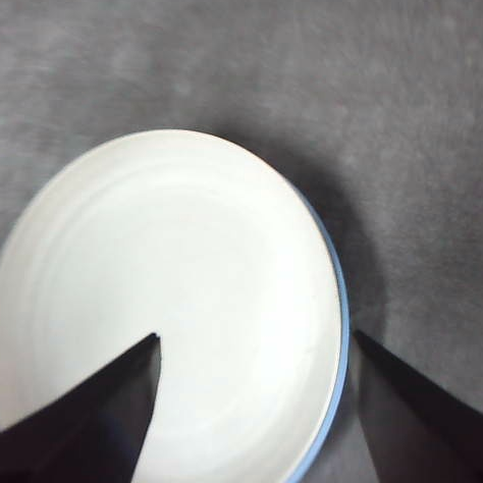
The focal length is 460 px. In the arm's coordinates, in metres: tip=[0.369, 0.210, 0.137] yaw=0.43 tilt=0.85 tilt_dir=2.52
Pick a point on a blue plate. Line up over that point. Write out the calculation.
Blue plate: pixel (338, 301)
Going straight down, the gripper lands at: (364, 371)
Gap right in the image ≈ -0.001 m
Gap up in the image ≈ 0.027 m
Image right, in the arm's axes = (cos(yaw), sin(yaw)) = (cos(0.43), sin(0.43)) = (0.909, 0.417)
Image up, in the arm's axes = (-sin(yaw), cos(yaw)) = (-0.417, 0.909)
Move = gap right · image right + gap up · image up = -0.001 · (0.909, 0.417) + 0.027 · (-0.417, 0.909) = (-0.012, 0.024) m
Goal = tip + move = (0.369, 0.210) + (-0.012, 0.024) = (0.357, 0.234) m
Distance to move = √((-0.012)² + 0.024²) = 0.027 m
Lined up already (within 0.02 m)? 0.027 ≥ 0.02, so no
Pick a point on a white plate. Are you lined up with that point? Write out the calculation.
White plate: pixel (174, 289)
Going straight down, the gripper lands at: (364, 371)
Gap right in the image ≈ -0.100 m
Gap up in the image ≈ 0.044 m
Image right, in the arm's axes = (cos(yaw), sin(yaw)) = (cos(0.43), sin(0.43)) = (0.909, 0.417)
Image up, in the arm's axes = (-sin(yaw), cos(yaw)) = (-0.417, 0.909)
Move = gap right · image right + gap up · image up = -0.100 · (0.909, 0.417) + 0.044 · (-0.417, 0.909) = (-0.109, -0.002) m
Goal = tip + move = (0.369, 0.210) + (-0.109, -0.002) = (0.260, 0.208) m
Distance to move = √((-0.109)² + (-0.002)²) = 0.109 m
Lined up (within 0.02 m)? 0.109 ≥ 0.02, so no
